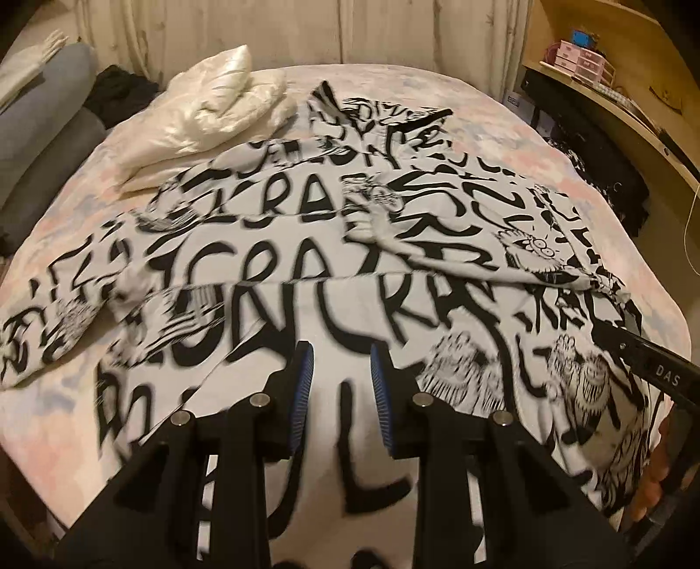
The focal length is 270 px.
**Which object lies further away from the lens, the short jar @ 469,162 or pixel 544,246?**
short jar not visible

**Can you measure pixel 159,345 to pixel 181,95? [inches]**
17.7 inches

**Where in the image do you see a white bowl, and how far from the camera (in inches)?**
not found

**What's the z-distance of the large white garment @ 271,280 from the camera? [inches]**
9.7 inches

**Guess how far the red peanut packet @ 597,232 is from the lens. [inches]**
not visible

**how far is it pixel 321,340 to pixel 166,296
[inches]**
6.6 inches

